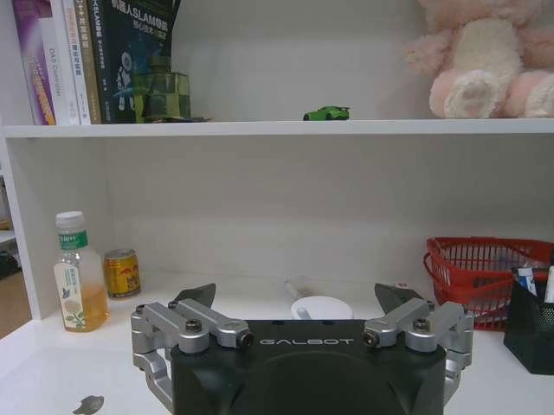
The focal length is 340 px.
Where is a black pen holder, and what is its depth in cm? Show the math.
Position in the image: (530, 333)
Endpoints: (528, 291), (528, 370)
Size in pixels = 370 - 291 = 79 px
True size ≈ 11.1 cm
Distance = focal length * true size / size in pixels = 340 * 11.1 / 79 = 47.8 cm
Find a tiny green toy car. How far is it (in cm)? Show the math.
Position in the image: (325, 112)
Endpoints: (305, 113), (349, 113)
Size in pixels = 349 - 305 = 44 px
True size ≈ 7.3 cm
Distance = focal length * true size / size in pixels = 340 * 7.3 / 44 = 56.4 cm
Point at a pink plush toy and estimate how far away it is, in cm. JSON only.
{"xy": [481, 49], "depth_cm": 50.4}
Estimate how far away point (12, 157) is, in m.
0.56
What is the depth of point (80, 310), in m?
0.57
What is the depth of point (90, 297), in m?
0.58
